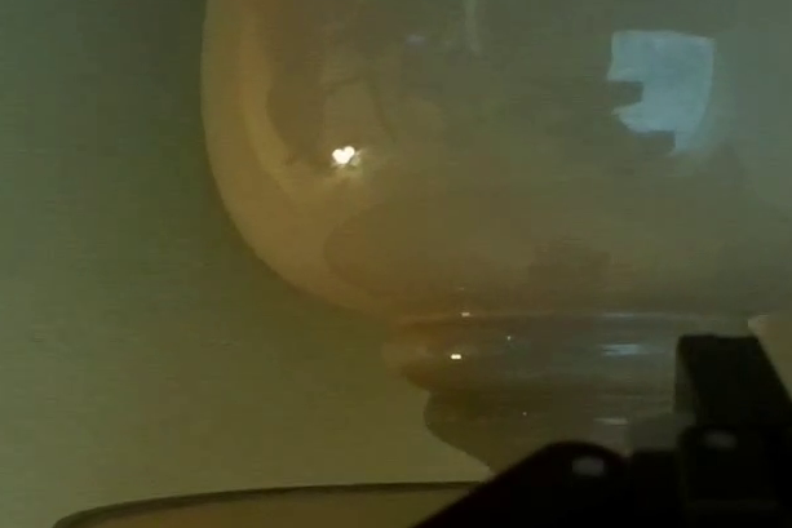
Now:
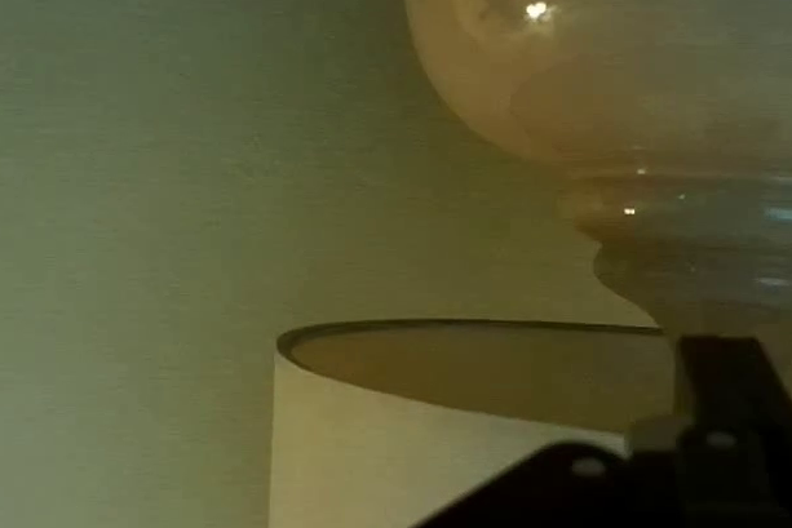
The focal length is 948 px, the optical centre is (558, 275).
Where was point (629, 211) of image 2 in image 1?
[456, 355]
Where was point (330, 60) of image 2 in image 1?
[144, 210]
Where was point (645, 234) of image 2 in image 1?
[475, 379]
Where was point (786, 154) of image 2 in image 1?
[610, 290]
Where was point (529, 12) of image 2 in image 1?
[337, 157]
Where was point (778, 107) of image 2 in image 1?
[598, 244]
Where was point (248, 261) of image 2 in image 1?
[52, 432]
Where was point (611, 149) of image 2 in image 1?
[433, 293]
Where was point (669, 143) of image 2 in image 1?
[492, 285]
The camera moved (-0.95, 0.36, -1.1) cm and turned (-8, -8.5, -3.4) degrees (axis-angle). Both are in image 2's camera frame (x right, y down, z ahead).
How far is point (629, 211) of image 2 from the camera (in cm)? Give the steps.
Same point in image 1: (456, 355)
Lens distortion: small
With the camera's turn undone = (456, 355) rotated by (8, 8.5, 3.4) degrees = (597, 220)
Parallax in x = 597 − 629 = -32 px
Pixels from centre = 597 − 558 = 39 px
Depth = (focal length × move right − pixels from centre × move ahead) ÷ parallax = (948 × (-0.95) − 39 × (-1.1)) ÷ (-32) = (-900.6 − (-42.9)) ÷ (-32) = -857.7 ÷ (-32) = 26.8 cm
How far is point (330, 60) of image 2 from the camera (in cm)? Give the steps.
Same point in image 1: (144, 210)
Lens distortion: small
With the camera's turn undone = (144, 210) rotated by (8, 8.5, 3.4) degrees = (304, 62)
Parallax in x = 304 − 330 = -26 px
Pixels from centre = 304 − 558 = -254 px
Depth = (focal length × move right − pixels from centre × move ahead) ÷ parallax = (948 × (-0.95) − (-254) × (-1.1)) ÷ (-26) = (-900.6 − 279.4) ÷ (-26) = -1180 ÷ (-26) = 45.4 cm
